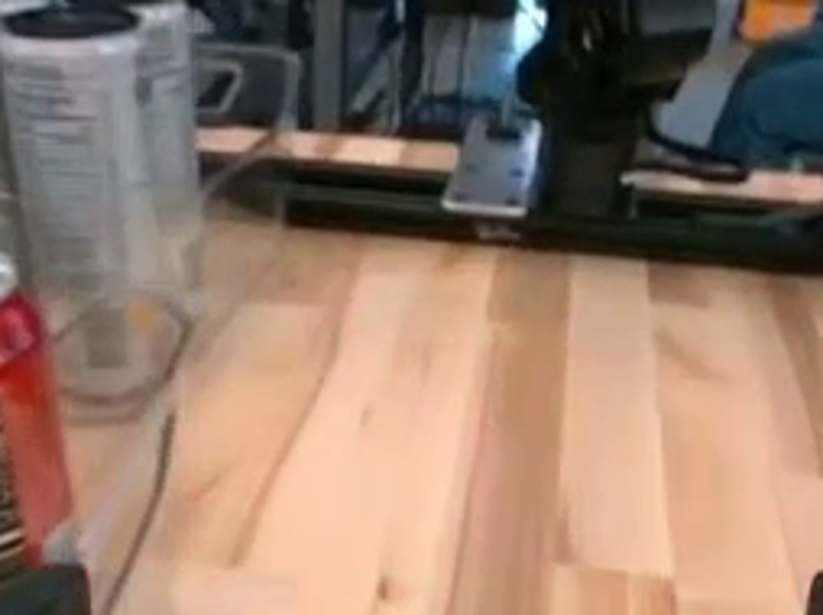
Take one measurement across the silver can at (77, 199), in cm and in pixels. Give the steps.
Actual size ≈ 5.4 cm
Opposite edges: (19, 207), (151, 191)
Size in the image = √((151 − 19)² + (207 − 191)²) = 133 px
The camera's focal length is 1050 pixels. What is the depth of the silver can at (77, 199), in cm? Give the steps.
Distance from the camera = focal length × actual size ÷ size in the image = 1050 × 5.4 ÷ 133 = 42.6 cm
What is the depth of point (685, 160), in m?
0.714
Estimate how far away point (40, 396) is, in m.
0.293
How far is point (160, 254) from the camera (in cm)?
45.6
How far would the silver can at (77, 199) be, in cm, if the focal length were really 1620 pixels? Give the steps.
Distance from the camera = focal length × actual size ÷ size in the image = 1620 × 5.4 ÷ 133 = 65.8 cm
